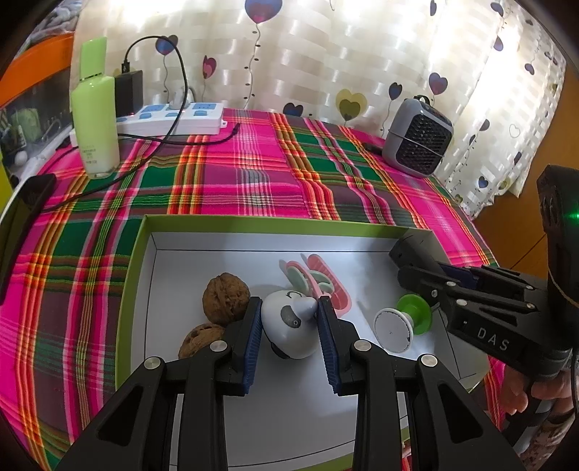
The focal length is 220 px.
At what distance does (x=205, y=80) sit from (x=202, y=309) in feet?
1.314

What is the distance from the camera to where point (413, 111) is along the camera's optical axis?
0.843 ft

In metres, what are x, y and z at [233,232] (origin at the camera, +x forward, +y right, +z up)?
(0.141, -0.036, 0.009)

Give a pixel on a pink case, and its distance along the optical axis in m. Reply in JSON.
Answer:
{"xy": [326, 286], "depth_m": 0.139}

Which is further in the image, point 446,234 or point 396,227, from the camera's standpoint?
point 446,234

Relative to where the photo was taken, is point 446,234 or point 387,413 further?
point 446,234

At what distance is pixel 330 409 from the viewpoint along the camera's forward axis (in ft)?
0.346

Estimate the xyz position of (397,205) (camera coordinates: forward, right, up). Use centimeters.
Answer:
(26.1, 14.0, 5.3)

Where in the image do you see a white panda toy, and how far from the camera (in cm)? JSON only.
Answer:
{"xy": [290, 326], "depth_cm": 10.7}

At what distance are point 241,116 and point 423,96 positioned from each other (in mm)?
335

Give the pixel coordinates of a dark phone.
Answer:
[22,210]

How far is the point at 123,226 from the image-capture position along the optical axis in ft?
0.471

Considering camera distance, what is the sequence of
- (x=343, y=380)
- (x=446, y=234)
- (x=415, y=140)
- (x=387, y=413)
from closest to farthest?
(x=387, y=413) < (x=343, y=380) < (x=446, y=234) < (x=415, y=140)

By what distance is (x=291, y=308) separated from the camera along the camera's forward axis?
0.365ft

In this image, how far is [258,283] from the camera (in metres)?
0.147

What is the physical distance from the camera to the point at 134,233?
14.3 centimetres

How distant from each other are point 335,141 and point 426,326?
0.319 metres

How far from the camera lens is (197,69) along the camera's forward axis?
29.0 cm

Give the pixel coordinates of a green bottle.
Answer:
[95,112]

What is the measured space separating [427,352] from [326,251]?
0.122m

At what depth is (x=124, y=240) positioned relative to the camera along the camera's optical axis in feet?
0.448
